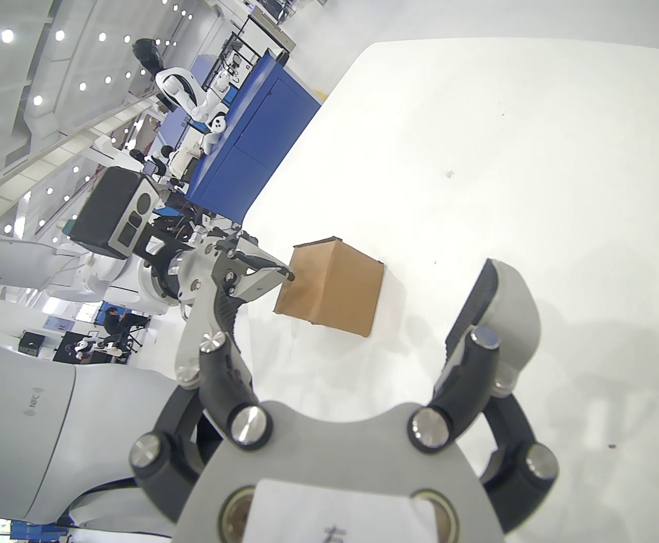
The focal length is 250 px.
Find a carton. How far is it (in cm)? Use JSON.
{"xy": [334, 287], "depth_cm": 23.6}
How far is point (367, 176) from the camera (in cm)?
37.6
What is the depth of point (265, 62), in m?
0.97
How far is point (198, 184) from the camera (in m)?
0.99
